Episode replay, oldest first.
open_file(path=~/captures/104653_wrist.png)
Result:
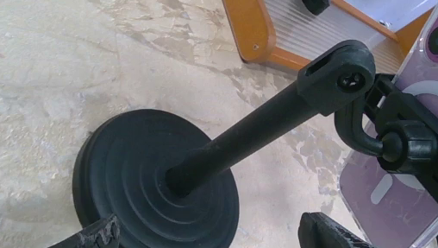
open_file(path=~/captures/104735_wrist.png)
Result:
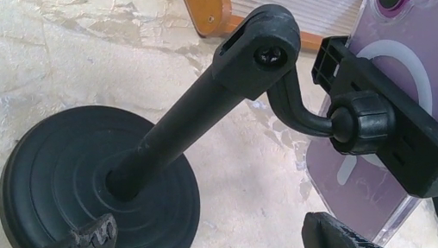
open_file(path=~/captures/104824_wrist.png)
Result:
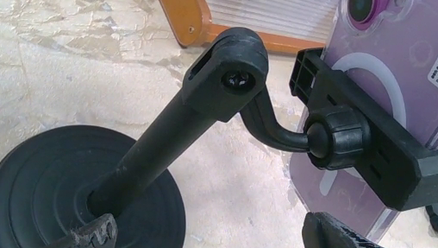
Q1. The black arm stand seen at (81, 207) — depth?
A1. 0.196 m, roughly.

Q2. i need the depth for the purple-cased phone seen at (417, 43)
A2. Close to 0.130 m.

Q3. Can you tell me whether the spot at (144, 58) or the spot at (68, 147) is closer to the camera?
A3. That's the spot at (68, 147).

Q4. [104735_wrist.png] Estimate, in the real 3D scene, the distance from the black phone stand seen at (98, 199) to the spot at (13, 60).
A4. The distance is about 0.103 m.

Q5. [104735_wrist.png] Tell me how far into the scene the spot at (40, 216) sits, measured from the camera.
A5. Maybe 0.178 m.

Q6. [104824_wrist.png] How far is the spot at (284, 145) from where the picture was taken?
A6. 0.149 m or so.

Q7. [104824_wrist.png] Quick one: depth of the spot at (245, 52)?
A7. Approximately 0.114 m.

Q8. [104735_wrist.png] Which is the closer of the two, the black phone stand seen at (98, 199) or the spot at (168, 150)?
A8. That would be the spot at (168, 150).

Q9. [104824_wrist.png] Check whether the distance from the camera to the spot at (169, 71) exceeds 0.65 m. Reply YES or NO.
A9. NO

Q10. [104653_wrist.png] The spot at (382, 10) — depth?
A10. 0.691 m, roughly.

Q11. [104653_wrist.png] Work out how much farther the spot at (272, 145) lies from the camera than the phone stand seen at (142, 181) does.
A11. Roughly 0.130 m farther from the camera.

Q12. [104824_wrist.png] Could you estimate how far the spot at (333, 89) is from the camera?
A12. Maybe 0.164 m.

